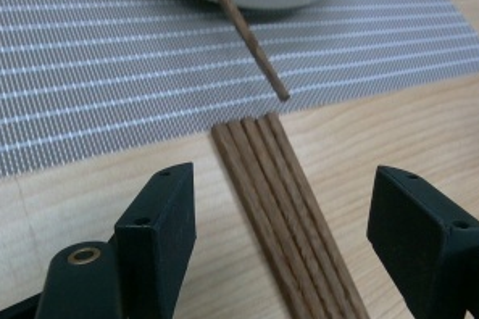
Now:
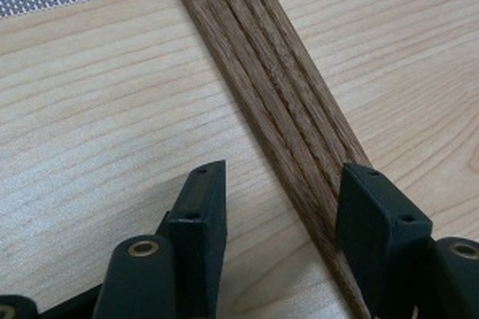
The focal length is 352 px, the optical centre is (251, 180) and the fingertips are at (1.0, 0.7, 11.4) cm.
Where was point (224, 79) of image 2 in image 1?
[251, 223]
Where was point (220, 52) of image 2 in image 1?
[249, 202]
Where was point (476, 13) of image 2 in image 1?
[445, 162]
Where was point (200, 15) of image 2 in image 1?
[235, 168]
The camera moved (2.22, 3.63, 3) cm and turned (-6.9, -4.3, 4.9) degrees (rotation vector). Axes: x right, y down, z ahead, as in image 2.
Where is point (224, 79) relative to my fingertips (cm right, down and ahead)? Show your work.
In image 1: (251, 223)
Lens distortion: small
With the camera's turn undone = (251, 223) rotated by (6.9, 4.3, -4.9) degrees = (279, 179)
Parallax in y = 179 - 79 = 100 px
Pixels from centre = 179 - 180 = -1 px
Depth = (focal length * move down - pixels from centre * move ahead) / parallax = (352 * 3.63 - (-1) * 3) / 100 = (1277.76 - (-3)) / 100 = 1280.76 / 100 = 12.8 cm
Right of the camera = (x - centre x) * depth / focal length = (224 - 251) * 12.8 / 352 = -1.0 cm
Down from the camera = (y - centre y) * depth / focal length = (79 - 180) * 12.8 / 352 = -3.7 cm
From the fingertips = (right, down, depth) - fingertips = (-1.0, -3.7, 12.8) - (1.0, 0.7, 11.4) = (-2.0, -4.4, 1.4) cm
Between the fingers? no
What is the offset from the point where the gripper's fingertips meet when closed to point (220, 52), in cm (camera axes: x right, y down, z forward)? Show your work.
In image 1: (249, 202)
Lens distortion: small
With the camera's turn undone = (249, 202) rotated by (6.9, 4.3, -4.9) degrees = (276, 159)
Parallax in y = 159 - 52 = 107 px
Pixels from centre = 159 - 180 = -21 px
Depth = (focal length * move down - pixels from centre * move ahead) / parallax = (352 * 3.63 - (-21) * 3) / 107 = (1277.76 - (-63)) / 107 = 1340.76 / 107 = 12.5 cm
Right of the camera = (x - centre x) * depth / focal length = (220 - 251) * 12.5 / 352 = -1.1 cm
Down from the camera = (y - centre y) * depth / focal length = (52 - 180) * 12.5 / 352 = -4.5 cm
From the fingertips = (right, down, depth) - fingertips = (-1.1, -4.5, 12.5) - (1.0, 0.7, 11.4) = (-2.1, -5.2, 1.1) cm
Between the fingers? no
